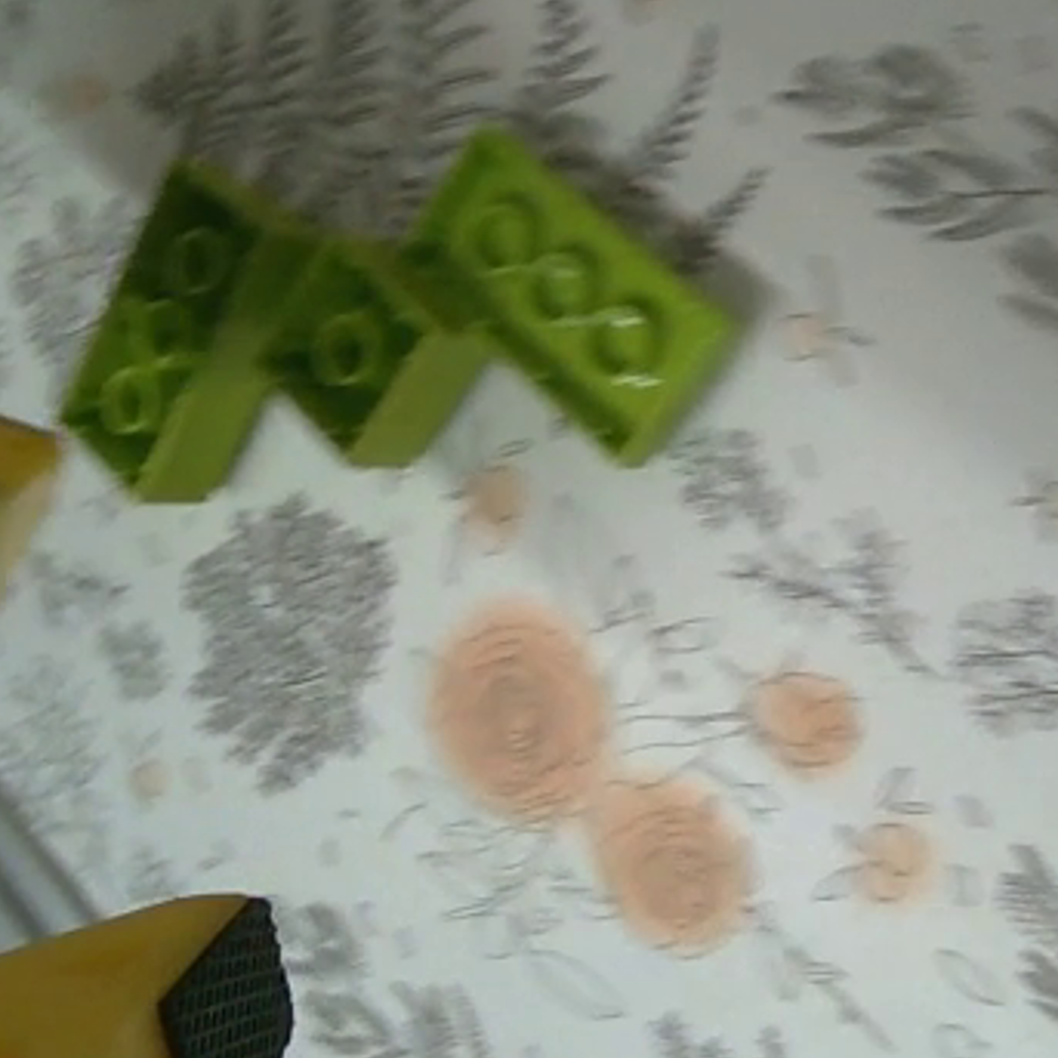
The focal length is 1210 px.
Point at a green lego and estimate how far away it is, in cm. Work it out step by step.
Location: (572, 300)
Endpoints: (510, 360), (618, 229)
Size in pixels = sqrt((618 - 510)^2 + (360 - 229)^2) = 170 px
True size: about 3.1 cm
Depth = focal length * true size / size in pixels = 1210 * 3.1 / 170 = 22.1 cm
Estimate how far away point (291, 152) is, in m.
0.257
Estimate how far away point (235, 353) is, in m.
0.240
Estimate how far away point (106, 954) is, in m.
0.079
